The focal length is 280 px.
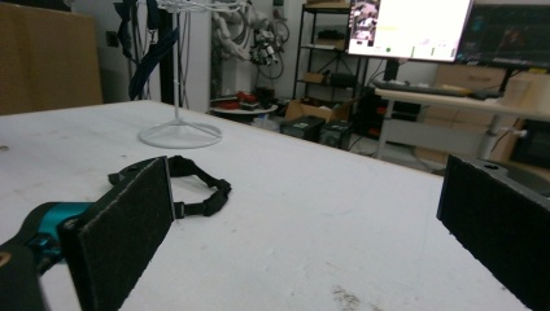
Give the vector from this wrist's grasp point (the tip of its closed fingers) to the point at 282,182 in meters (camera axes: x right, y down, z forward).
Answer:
(0.000, 0.024, 0.237)

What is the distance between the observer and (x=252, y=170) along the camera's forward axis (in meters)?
0.375

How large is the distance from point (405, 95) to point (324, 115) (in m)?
1.240

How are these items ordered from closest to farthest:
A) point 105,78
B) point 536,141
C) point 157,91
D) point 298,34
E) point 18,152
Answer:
point 18,152, point 157,91, point 536,141, point 105,78, point 298,34

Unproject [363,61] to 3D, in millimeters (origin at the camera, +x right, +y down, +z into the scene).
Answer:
(945, -1003, 2987)

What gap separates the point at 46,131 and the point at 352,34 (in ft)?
5.132

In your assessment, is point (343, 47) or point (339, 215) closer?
point (339, 215)

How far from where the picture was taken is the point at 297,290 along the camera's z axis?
0.194 meters

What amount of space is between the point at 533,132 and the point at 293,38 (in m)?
2.397

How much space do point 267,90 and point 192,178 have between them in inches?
128.80

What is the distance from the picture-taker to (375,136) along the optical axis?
2.786m

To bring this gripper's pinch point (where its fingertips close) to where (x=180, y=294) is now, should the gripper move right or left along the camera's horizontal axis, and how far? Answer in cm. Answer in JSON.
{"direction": "left", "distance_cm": 7.1}

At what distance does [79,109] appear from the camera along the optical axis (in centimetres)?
58.3

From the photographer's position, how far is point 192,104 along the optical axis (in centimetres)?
256.3

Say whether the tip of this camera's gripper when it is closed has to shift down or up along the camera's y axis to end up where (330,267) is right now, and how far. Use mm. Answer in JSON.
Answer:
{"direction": "down", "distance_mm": 79}

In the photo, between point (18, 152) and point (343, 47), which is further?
point (343, 47)

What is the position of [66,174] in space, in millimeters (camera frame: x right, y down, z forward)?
(-237, 21, 318)

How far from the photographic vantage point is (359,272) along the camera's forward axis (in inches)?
8.45

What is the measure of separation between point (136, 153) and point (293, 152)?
0.231 m

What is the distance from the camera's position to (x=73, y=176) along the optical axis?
0.315 m

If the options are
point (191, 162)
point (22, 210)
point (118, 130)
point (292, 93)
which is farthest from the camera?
point (292, 93)

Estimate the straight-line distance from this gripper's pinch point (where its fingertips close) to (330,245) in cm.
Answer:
15.2

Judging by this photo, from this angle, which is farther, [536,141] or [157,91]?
[536,141]

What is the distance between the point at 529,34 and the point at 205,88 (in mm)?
2260

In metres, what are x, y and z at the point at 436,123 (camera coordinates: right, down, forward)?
(1.327, -0.263, 2.301)

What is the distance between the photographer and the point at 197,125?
54.1 cm

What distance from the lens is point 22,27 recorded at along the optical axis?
1595 millimetres
